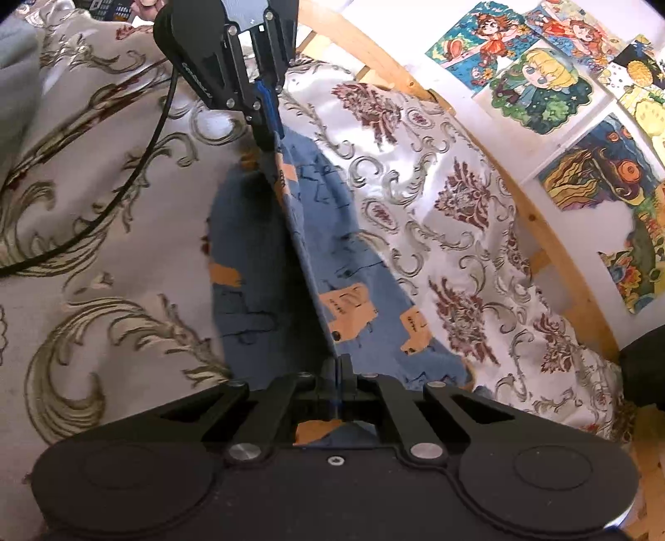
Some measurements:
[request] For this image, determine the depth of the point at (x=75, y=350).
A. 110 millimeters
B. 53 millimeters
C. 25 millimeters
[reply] A
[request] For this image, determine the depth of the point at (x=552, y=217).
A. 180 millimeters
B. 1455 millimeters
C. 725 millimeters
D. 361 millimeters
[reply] C
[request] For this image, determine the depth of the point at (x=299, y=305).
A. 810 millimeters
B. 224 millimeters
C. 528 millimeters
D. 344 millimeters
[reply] B
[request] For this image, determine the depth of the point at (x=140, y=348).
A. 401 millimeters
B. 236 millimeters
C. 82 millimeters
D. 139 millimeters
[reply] D
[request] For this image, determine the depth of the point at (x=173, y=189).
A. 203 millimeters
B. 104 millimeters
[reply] A
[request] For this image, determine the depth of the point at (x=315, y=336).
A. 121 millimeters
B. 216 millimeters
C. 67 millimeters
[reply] B
